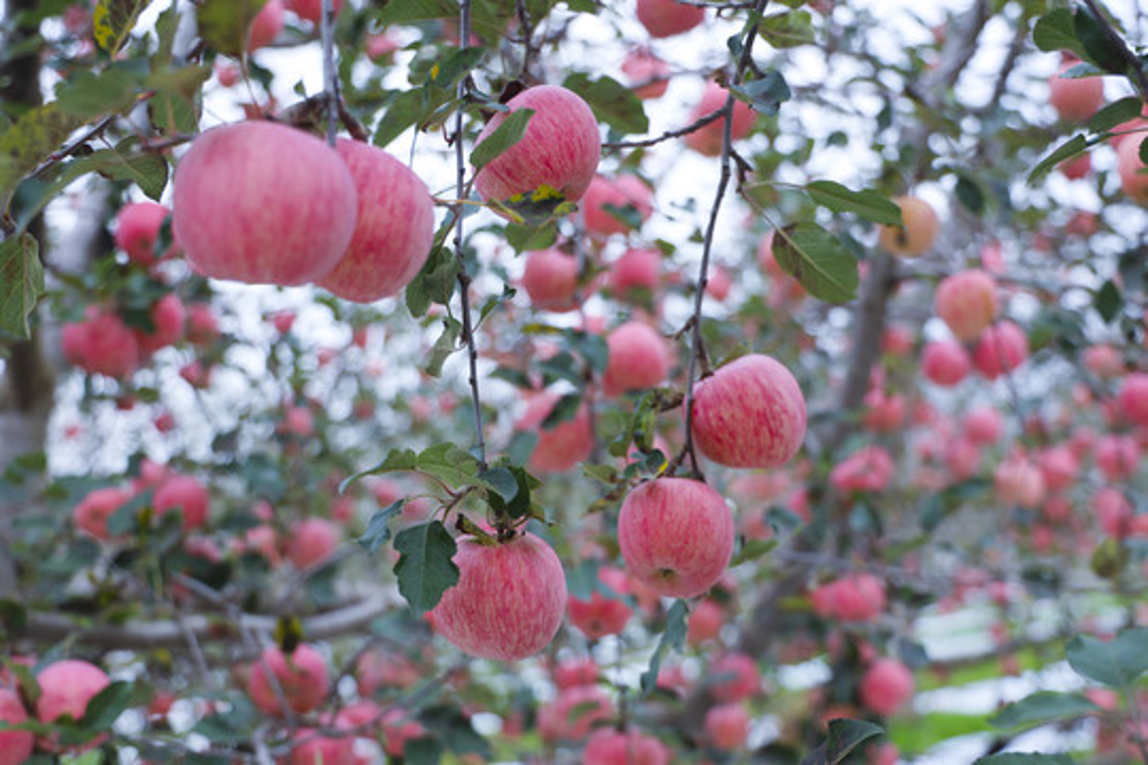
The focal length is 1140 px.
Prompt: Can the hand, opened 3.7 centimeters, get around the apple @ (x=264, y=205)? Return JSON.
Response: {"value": false}

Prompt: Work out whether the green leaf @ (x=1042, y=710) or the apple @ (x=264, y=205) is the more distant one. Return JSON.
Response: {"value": "green leaf"}

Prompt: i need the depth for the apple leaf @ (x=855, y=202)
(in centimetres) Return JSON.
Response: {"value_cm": 70.7}

